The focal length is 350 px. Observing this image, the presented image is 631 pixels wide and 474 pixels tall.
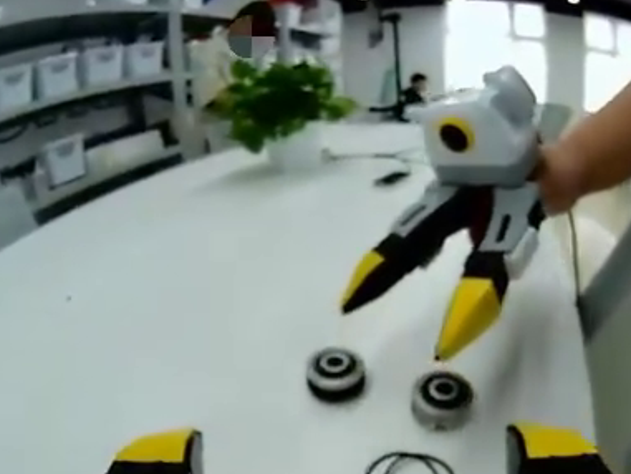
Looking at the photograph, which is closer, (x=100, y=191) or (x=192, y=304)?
(x=192, y=304)

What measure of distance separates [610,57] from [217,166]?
511.9 centimetres

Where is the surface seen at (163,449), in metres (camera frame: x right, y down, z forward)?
(-0.046, 0.060, 0.082)

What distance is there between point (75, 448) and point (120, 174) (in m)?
2.498

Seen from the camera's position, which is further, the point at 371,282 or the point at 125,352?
the point at 125,352

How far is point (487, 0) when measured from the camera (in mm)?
3637

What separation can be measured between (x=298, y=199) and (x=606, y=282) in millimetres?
531

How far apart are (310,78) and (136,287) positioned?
638 millimetres

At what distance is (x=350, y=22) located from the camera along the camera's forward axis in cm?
443.4

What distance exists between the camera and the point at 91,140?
7.200 ft

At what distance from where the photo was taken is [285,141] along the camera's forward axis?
34.15 inches

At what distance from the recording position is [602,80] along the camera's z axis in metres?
3.213

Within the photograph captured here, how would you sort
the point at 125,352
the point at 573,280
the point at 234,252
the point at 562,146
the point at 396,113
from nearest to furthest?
the point at 562,146, the point at 125,352, the point at 573,280, the point at 234,252, the point at 396,113

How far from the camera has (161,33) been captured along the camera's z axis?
2285 millimetres

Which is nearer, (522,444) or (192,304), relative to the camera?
(522,444)

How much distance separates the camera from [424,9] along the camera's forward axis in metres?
4.069

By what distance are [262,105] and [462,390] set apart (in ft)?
2.521

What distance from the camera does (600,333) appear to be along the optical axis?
0.257 meters

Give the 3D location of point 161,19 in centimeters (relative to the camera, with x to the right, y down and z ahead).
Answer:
(-118.6, -165.0, 211.3)

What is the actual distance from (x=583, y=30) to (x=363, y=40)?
3.137 meters

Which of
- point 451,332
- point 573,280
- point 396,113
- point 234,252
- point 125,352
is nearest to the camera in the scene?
point 451,332

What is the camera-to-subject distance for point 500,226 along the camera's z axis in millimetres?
200

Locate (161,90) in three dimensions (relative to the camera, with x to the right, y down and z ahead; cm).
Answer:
(-125.7, -119.8, 250.3)
